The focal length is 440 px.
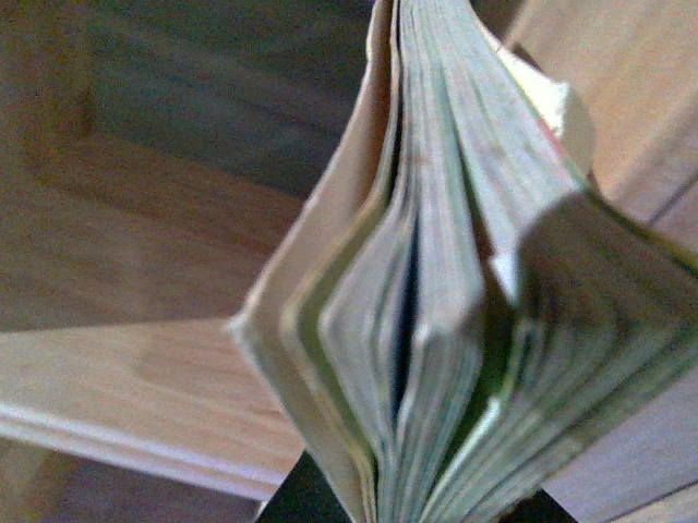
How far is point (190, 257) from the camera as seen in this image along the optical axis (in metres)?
0.38

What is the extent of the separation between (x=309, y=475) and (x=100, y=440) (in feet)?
0.81

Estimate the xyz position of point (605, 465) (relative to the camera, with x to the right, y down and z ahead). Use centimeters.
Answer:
(11.4, 8.9, 19.2)

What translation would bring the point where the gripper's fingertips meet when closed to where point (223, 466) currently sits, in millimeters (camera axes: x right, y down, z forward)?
(-84, 99, 161)

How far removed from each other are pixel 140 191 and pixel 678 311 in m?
0.45

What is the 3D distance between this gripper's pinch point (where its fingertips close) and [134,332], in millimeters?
259

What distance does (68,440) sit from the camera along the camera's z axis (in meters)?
0.26

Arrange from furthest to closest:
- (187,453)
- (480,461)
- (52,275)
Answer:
(52,275) → (187,453) → (480,461)

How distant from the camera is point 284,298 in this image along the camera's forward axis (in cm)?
6.8

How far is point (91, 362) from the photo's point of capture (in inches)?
11.00

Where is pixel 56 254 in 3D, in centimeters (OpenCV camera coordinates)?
(-22.8, -1.0, 33.5)

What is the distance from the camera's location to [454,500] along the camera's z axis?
6.2 cm

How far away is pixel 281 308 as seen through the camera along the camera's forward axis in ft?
0.22

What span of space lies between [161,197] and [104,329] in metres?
0.17

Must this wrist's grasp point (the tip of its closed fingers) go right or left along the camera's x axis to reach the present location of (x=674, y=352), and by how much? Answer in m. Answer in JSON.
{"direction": "right", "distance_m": 0.043}

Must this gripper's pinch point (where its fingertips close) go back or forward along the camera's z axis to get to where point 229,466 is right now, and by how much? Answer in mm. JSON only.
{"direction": "forward", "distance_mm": 160}

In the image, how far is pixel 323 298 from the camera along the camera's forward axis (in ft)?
0.22

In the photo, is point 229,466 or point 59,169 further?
point 59,169

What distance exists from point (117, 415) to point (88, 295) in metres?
0.10

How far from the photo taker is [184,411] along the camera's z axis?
273mm

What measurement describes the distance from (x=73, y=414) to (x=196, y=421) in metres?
0.07

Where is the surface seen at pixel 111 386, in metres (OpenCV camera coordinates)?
(-0.150, 0.076, 0.272)

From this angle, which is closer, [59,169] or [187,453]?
[187,453]

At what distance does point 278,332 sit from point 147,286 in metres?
0.31

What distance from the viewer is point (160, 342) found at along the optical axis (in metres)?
0.30

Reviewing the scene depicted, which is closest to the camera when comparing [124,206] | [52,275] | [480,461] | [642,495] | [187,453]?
[480,461]

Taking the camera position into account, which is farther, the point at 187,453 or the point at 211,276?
the point at 211,276
